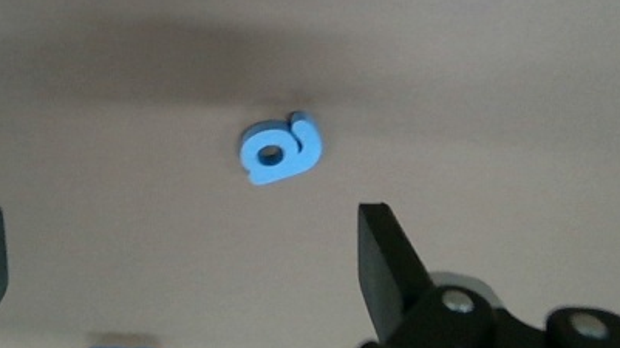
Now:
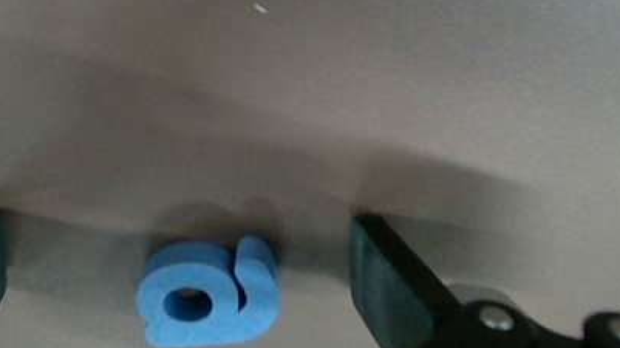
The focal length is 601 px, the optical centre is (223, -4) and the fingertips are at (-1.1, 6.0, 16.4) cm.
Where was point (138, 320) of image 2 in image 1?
[243, 170]
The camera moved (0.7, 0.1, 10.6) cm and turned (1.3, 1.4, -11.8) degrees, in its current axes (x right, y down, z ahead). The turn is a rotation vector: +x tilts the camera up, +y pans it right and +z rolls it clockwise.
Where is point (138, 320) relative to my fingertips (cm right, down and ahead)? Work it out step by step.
Same point in image 1: (243, 170)
Lens distortion: small
With the camera's turn undone = (243, 170) rotated by (-1.3, -1.4, 11.8) degrees = (191, 184)
Shift in y = 184 - 320 = -136 px
Pixels from centre = 184 - (-4) = 188 px
Depth = (focal length * move down - pixels from centre * move ahead) / shift = (601 * 0.1 - 188 * 10.6) / (-136) = (60.1 - 1992.8) / (-136) = -1932.7 / (-136) = 14.2 cm
Right of the camera = (x - centre x) * depth / focal length = (138 - 223) * 14.2 / 601 = -2.0 cm
Down from the camera = (y - centre y) * depth / focal length = (320 - (-4)) * 14.2 / 601 = 7.7 cm
Offset = (right, down, depth) - fingertips = (-2.0, 7.7, 14.2) - (-1.1, 6.0, 16.4) = (-0.9, 1.7, -2.2) cm
Between the fingers? maybe
